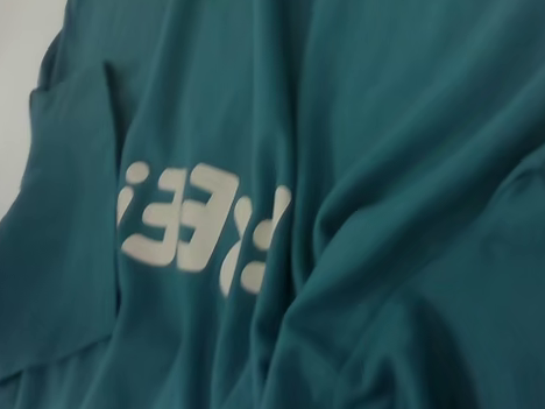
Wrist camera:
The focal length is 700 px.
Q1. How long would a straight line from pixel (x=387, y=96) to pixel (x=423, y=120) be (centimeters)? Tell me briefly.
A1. I'd say 2.9 cm.

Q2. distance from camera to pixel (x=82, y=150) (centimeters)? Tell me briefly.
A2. Maybe 46.1 cm.

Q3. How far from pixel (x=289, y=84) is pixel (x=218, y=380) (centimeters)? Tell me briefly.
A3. 14.0 cm

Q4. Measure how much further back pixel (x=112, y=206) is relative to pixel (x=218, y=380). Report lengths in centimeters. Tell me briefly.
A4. I'd say 11.5 cm.

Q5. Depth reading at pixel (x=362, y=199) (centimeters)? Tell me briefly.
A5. Approximately 27.7 cm.

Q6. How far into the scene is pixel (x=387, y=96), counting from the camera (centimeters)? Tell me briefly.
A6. Maybe 29.1 cm.

